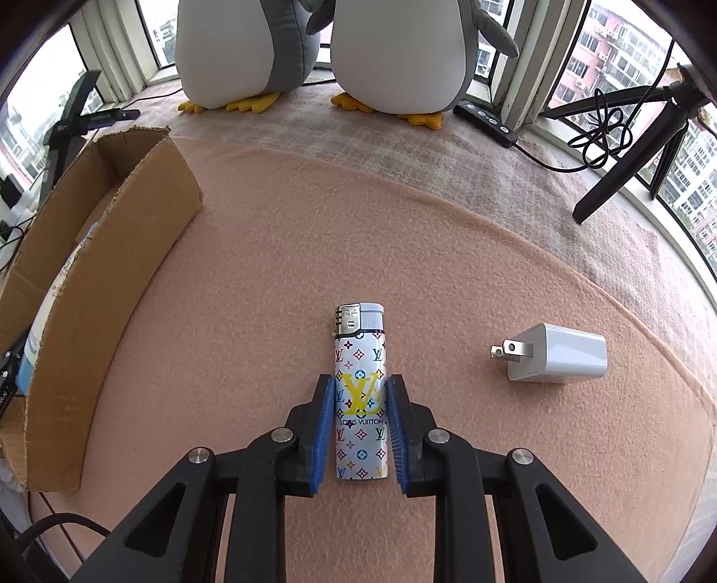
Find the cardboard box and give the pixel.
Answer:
(112, 251)

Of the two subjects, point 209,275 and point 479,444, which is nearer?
point 479,444

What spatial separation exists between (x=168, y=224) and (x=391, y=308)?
0.146 metres

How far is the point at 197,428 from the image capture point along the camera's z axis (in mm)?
117

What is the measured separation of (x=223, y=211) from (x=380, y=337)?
134 millimetres

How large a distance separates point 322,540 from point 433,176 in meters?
0.231

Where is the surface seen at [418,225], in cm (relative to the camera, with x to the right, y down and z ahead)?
(3.5, -5.1, 15.7)

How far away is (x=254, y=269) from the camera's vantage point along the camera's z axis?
0.482 ft

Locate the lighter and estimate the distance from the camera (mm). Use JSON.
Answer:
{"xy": [360, 395], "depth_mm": 110}

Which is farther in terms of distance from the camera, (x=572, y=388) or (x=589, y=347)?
(x=572, y=388)

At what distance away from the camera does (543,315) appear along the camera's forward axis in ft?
0.458

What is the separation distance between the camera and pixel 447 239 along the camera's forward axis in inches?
6.09

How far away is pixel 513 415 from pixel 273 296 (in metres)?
0.142

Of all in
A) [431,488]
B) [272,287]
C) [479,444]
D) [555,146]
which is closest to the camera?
[431,488]

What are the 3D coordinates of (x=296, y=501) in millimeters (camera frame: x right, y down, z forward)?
(-30, 91, 107)

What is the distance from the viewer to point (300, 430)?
0.081m

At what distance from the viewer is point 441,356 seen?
13.2cm

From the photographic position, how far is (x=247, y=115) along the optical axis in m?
0.209

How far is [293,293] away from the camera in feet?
0.467

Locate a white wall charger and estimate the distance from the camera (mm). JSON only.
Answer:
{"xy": [556, 354], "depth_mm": 97}

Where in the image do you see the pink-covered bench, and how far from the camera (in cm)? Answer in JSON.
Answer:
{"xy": [224, 314], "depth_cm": 13.8}
